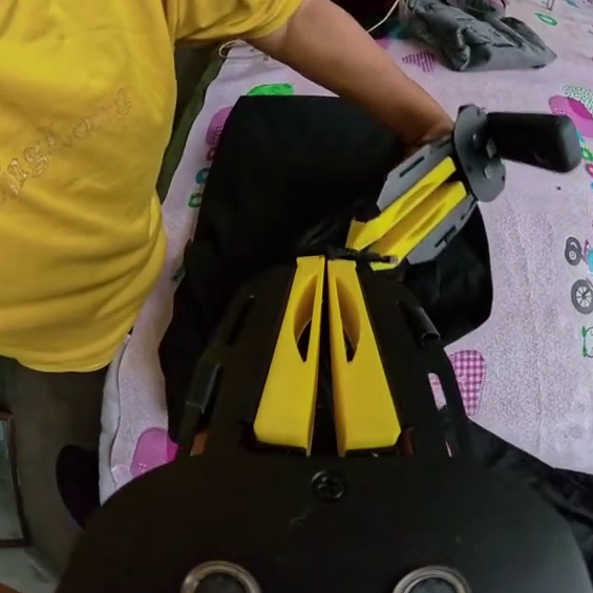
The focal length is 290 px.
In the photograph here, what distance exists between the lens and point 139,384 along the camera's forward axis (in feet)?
1.90

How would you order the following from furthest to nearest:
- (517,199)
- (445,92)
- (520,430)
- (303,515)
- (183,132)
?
(183,132), (445,92), (517,199), (520,430), (303,515)

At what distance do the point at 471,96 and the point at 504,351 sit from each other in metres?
0.64

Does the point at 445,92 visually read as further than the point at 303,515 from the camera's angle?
Yes

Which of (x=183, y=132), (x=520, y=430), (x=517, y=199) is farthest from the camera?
(x=183, y=132)

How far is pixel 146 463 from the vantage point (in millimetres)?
527

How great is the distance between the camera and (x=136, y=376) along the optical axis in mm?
586

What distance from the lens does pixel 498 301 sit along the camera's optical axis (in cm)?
45.0

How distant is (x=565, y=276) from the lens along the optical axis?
414 mm

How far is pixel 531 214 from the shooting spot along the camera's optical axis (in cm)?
45.7

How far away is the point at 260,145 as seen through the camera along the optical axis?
572 mm

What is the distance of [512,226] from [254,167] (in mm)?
544

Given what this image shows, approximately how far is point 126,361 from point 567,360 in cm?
89.3

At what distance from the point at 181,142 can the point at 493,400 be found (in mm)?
971

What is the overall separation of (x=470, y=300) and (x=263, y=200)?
0.43 metres

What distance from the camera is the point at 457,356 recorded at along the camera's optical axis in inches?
17.58

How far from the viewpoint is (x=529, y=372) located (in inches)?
15.92

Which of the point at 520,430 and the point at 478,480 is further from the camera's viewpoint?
the point at 520,430

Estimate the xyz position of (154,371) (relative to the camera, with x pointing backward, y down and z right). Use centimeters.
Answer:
(-57.9, 16.2, -29.9)

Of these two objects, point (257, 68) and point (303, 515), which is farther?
point (257, 68)

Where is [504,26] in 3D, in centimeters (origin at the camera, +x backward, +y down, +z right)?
(-48.7, -79.8, 62.0)

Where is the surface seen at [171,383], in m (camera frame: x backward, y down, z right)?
(-0.495, 0.158, -0.224)

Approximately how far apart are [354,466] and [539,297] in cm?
57.2
